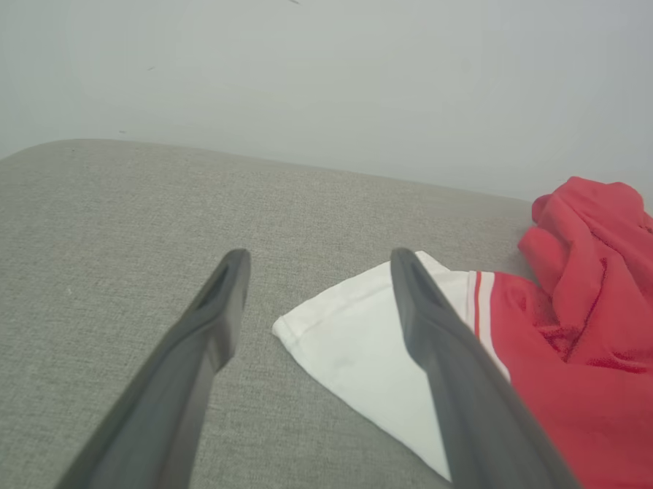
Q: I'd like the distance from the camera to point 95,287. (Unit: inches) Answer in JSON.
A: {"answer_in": 9.0}
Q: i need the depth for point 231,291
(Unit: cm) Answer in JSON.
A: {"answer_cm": 8.6}
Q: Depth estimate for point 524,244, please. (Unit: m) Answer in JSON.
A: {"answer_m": 0.297}
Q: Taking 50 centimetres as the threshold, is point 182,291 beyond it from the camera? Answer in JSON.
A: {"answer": false}
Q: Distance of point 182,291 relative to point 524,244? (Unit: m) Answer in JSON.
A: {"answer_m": 0.270}
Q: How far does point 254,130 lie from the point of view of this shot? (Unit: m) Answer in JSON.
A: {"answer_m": 0.577}
